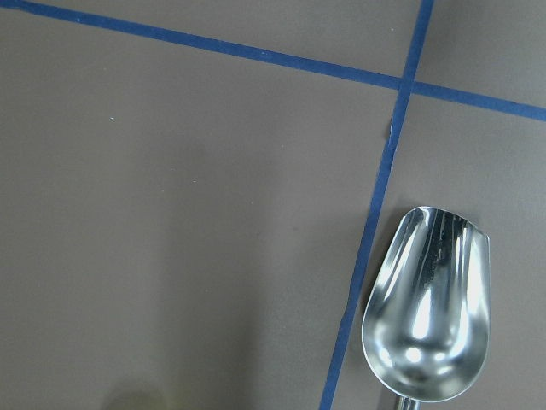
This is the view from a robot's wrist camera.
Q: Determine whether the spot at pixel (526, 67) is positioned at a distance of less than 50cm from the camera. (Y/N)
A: Y
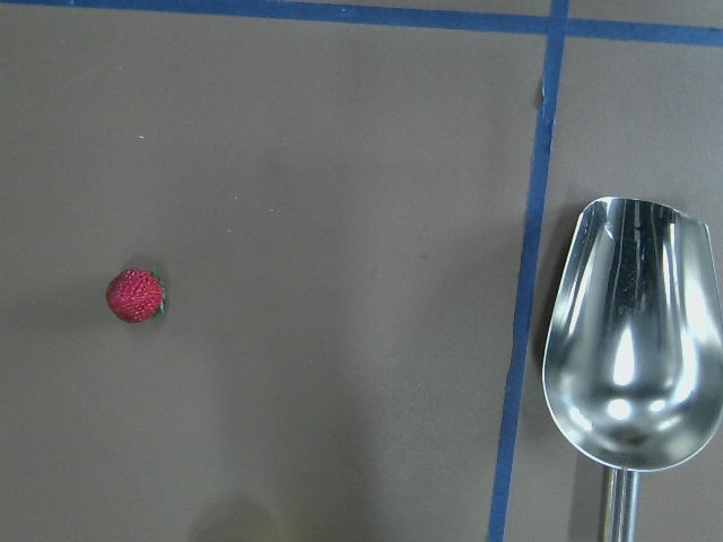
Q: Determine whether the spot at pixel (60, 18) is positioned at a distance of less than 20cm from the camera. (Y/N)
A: N
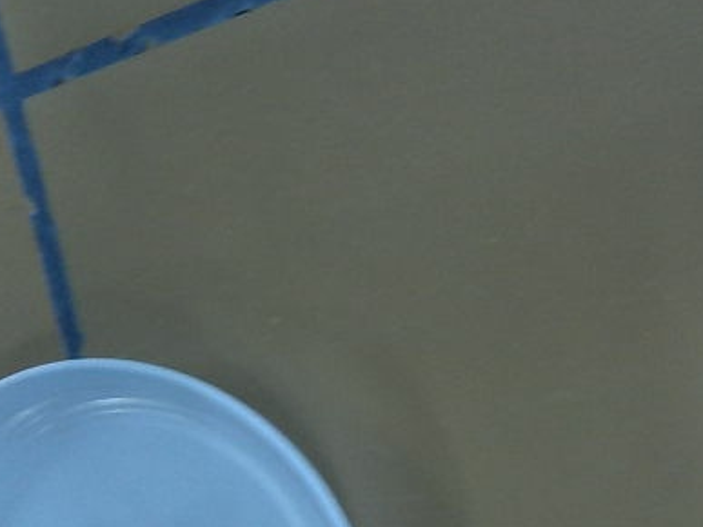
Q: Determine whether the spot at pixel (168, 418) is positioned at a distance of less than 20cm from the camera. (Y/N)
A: N
